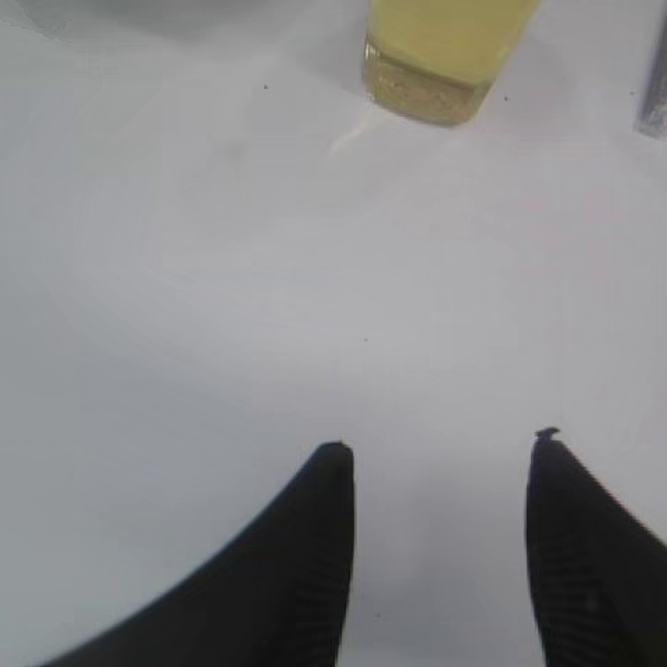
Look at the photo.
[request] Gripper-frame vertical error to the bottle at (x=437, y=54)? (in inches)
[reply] Up 2.8 in.
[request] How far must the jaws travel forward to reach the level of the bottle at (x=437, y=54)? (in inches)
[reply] 7.6 in.
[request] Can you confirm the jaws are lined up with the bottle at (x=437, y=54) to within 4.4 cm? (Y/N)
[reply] N.
